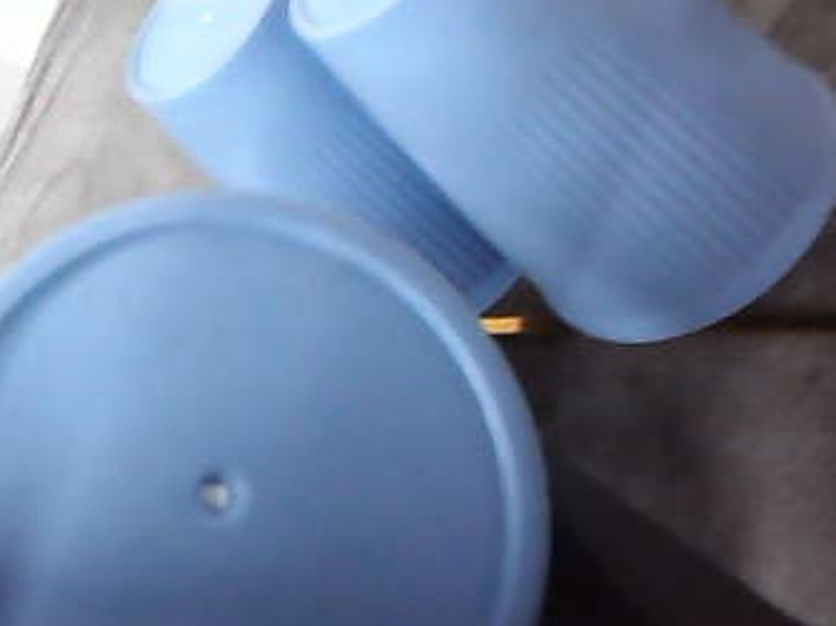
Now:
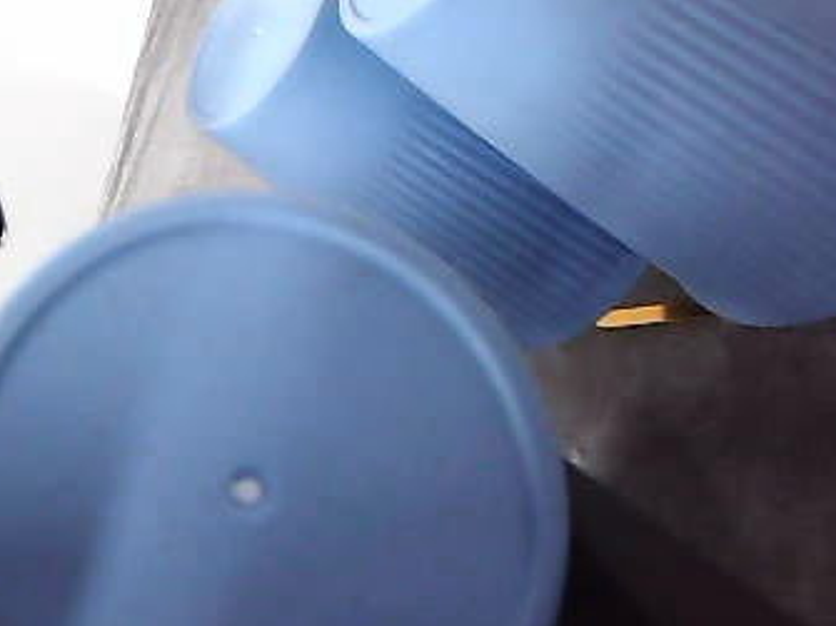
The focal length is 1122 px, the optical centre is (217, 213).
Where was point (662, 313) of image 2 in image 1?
[521, 324]
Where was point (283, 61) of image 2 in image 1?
[229, 52]
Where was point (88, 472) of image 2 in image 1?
moved
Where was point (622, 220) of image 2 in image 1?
[508, 235]
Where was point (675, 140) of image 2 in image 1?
[564, 170]
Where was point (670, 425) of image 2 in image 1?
hidden
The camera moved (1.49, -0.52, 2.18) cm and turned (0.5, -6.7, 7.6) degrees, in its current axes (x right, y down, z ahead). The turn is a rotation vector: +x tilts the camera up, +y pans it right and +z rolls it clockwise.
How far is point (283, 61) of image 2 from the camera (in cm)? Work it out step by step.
In image 1: (229, 52)
Lens distortion: small
Without the rotation = (229, 52) rotated by (-0.5, 6.7, -7.6) degrees = (340, 52)
Parallax in x = 340 - 283 = 57 px
Pixels from centre = 340 - 217 = 123 px
Depth = (focal length · move right - pixels from centre · move ahead) / parallax = (1122 · 1.49 - 123 · 2.18) / 57 = (1671.78 - 268.14) / 57 = 1403.64 / 57 = 24.6 cm
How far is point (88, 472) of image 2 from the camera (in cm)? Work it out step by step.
In image 1: it moved, so can't triangulate
Estimated depth ≈ 9.7 cm
